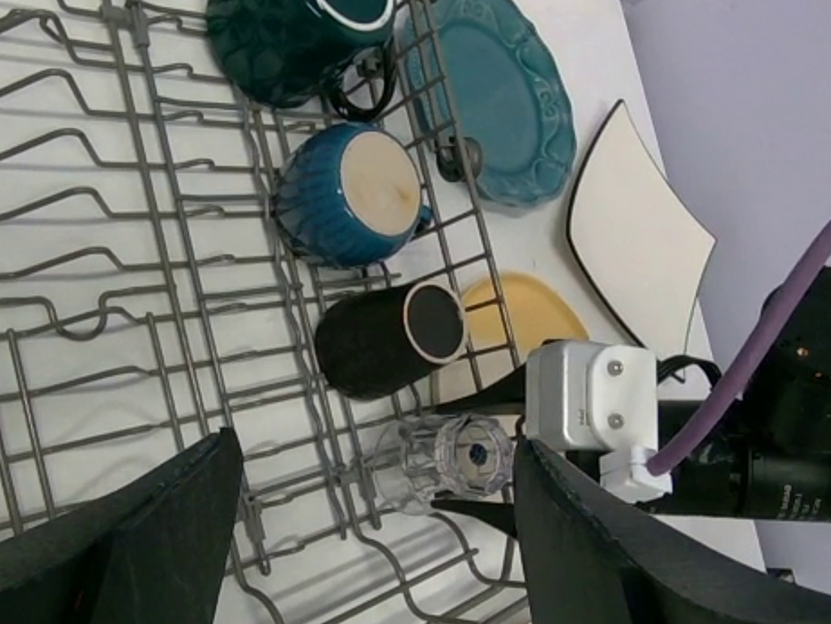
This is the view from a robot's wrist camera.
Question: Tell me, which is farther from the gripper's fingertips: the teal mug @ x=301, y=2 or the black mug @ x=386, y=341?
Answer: teal mug

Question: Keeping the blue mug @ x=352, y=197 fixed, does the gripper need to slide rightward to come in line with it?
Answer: no

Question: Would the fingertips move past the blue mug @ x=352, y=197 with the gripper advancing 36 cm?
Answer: yes

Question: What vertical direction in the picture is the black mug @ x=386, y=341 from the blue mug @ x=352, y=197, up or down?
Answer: down

